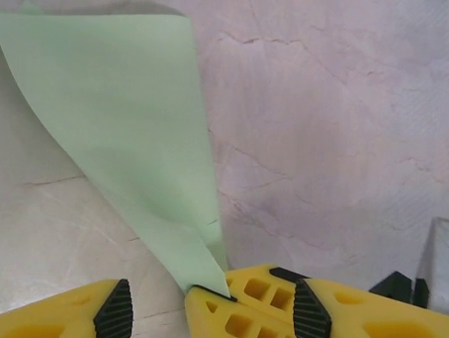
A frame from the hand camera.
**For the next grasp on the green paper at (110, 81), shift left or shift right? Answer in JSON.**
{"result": "left"}

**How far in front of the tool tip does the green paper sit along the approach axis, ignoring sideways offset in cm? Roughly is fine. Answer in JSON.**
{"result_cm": 9}

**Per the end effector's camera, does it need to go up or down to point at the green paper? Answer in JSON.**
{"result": "up"}

